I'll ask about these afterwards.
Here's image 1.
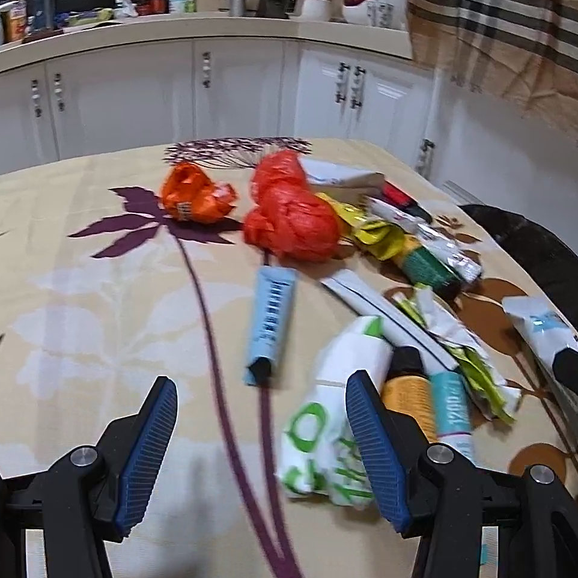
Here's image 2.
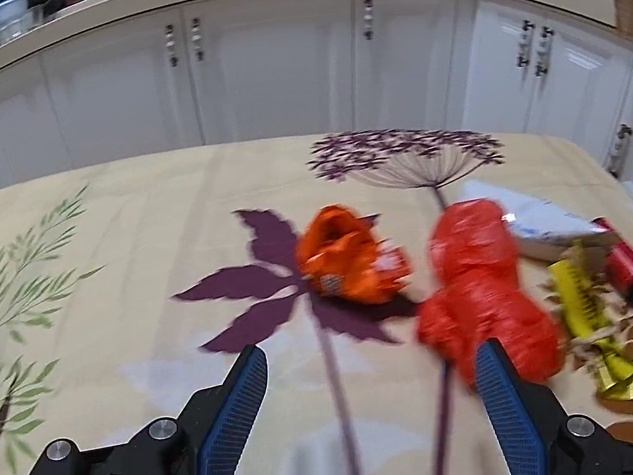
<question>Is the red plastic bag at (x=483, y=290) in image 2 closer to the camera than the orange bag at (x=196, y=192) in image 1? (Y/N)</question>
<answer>Y</answer>
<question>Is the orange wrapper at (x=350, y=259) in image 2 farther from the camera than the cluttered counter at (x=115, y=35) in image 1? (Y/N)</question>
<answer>N</answer>
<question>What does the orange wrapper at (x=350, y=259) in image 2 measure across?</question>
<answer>~5.6 centimeters</answer>
